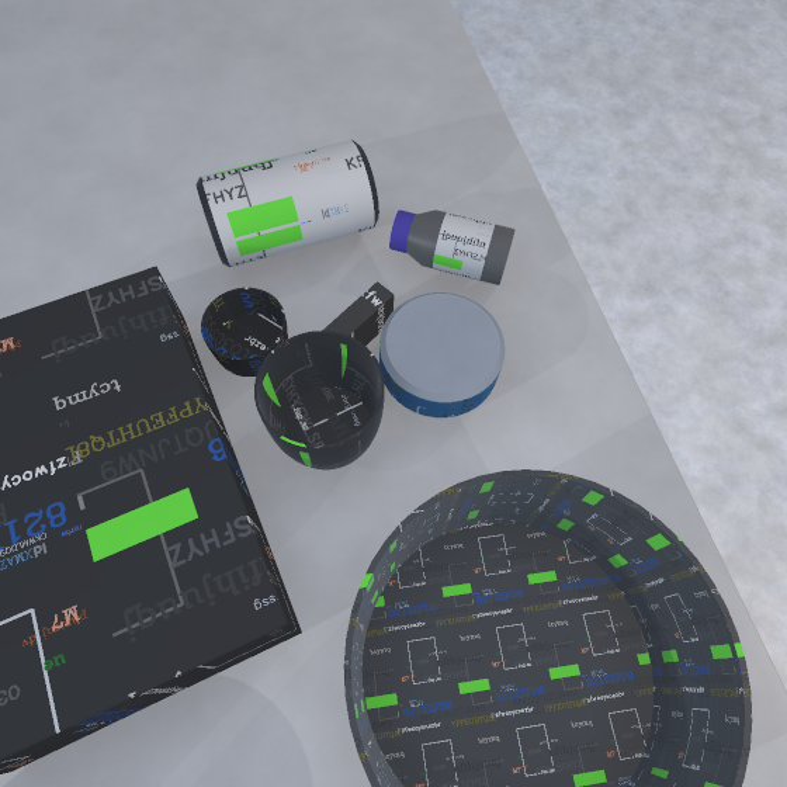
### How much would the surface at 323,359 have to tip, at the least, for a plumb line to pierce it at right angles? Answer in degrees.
85°

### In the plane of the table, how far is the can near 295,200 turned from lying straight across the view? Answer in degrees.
20°

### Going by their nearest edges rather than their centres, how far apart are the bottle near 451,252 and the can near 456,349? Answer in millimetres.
28 mm

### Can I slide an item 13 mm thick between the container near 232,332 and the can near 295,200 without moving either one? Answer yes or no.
yes

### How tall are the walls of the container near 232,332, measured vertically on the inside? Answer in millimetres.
29 mm

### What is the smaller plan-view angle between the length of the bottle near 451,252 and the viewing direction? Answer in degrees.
76°

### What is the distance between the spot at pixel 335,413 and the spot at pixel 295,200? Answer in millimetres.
153 mm

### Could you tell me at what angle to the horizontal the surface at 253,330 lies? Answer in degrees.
0°

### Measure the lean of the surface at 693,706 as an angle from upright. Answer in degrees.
2°

